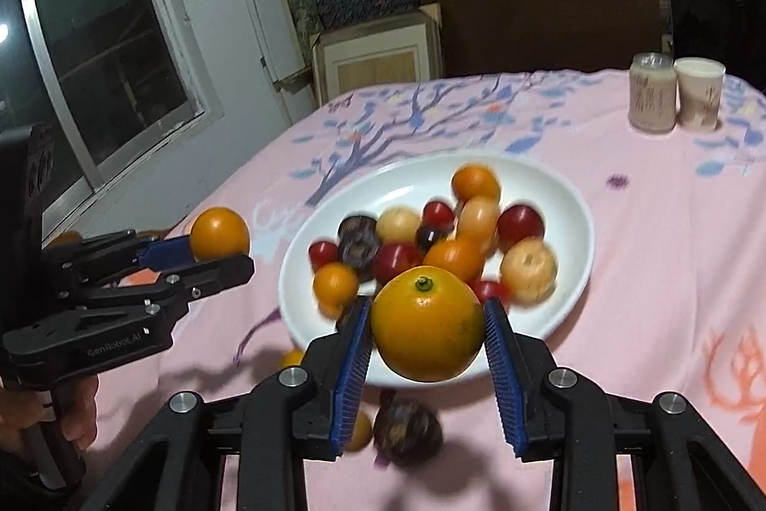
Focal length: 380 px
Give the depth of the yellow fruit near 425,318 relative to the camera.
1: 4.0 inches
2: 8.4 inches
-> 1
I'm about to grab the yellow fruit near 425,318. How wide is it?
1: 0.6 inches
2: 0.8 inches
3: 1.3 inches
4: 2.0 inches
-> 3
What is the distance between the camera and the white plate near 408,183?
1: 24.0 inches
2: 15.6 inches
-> 2
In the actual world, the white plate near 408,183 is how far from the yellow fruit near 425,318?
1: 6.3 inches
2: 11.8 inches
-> 2
